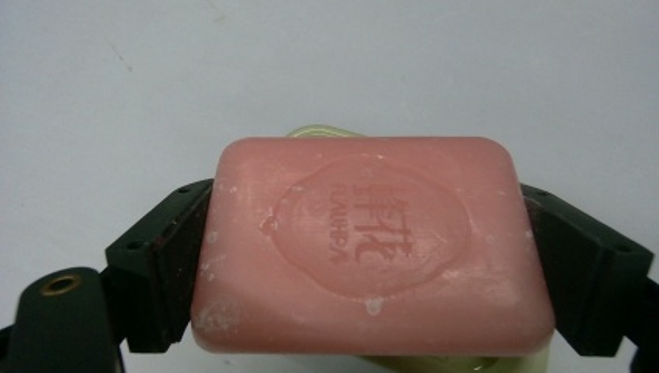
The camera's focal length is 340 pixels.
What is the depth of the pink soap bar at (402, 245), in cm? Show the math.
Actual size ≈ 7.4 cm
Endpoints: (203, 243), (534, 247)
Apparent size = √((534 - 203)² + (247 - 243)²) = 331 px
Depth = focal length · actual size / apparent size = 340 · 7.4 / 331 = 7.6 cm
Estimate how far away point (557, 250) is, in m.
0.074
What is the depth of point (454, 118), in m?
0.190
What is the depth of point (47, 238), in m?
0.177
